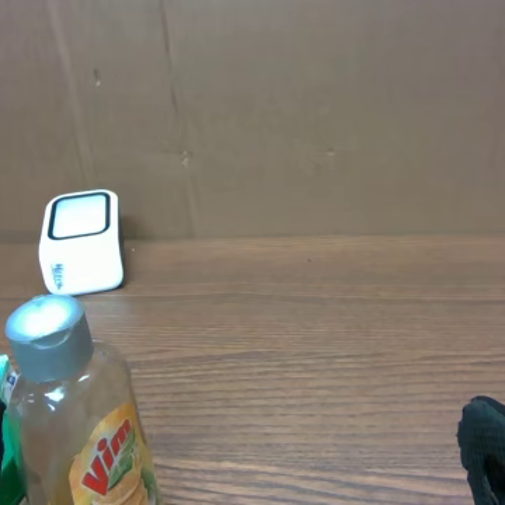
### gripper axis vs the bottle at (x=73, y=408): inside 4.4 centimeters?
No

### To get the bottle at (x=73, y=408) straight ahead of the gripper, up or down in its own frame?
Down

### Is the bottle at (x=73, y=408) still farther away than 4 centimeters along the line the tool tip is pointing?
Yes

